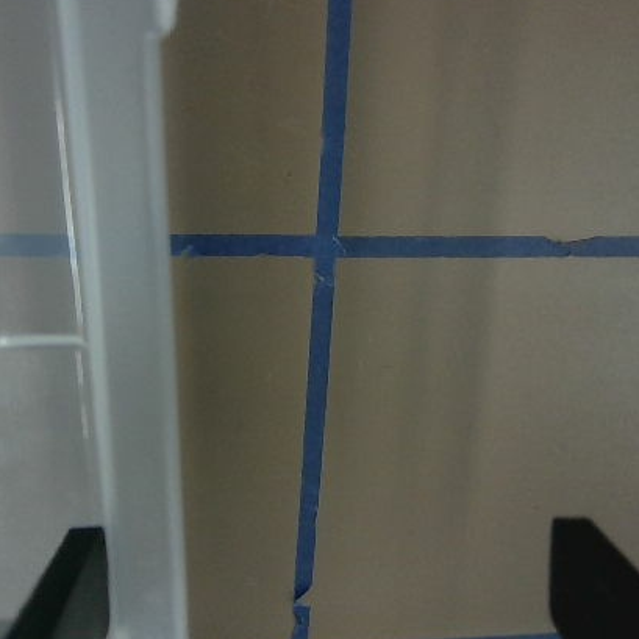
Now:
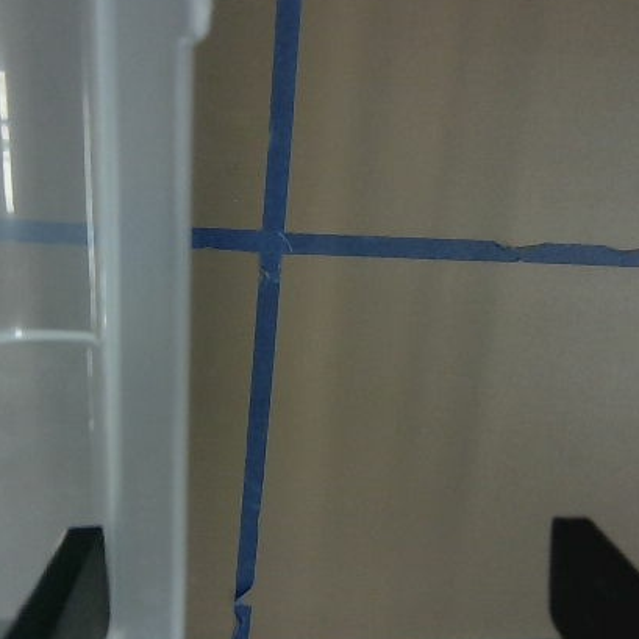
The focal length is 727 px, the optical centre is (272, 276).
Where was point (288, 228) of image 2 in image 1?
[341, 232]
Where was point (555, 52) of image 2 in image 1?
[602, 47]
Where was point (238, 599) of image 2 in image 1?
[297, 600]
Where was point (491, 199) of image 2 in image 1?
[541, 195]
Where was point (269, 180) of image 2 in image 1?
[322, 185]
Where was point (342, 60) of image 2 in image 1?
[393, 63]
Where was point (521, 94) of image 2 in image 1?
[569, 90]
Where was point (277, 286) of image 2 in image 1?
[331, 290]
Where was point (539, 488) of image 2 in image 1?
[592, 479]
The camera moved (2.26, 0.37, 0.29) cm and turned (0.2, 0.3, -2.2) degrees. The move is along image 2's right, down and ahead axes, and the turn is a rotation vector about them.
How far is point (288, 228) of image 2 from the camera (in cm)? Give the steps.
Match in image 1: (341, 232)
Lens distortion: small
With the camera's turn undone = (341, 232) rotated by (-0.2, -0.3, 2.2) degrees = (339, 237)
Shift in x = 339 − 288 = 51 px
Pixels from centre = 339 − 272 = 67 px
Depth = (focal length × move right − pixels from centre × move ahead) / shift = (727 × 2.26 − 67 × 0.29) / 51 = (1643.02 − 19.43) / 51 = 1623.59 / 51 = 31.8 cm
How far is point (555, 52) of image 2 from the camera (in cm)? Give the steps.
Match in image 1: (602, 47)
Lens distortion: small
With the camera's turn undone = (602, 47) rotated by (-0.2, -0.3, 2.2) degrees = (606, 63)
Shift in x = 606 − 555 = 51 px
Pixels from centre = 606 − 272 = 334 px
Depth = (focal length × move right − pixels from centre × move ahead) / shift = (727 × 2.26 − 334 × 0.29) / 51 = (1643.02 − 96.86) / 51 = 1546.16 / 51 = 30.3 cm
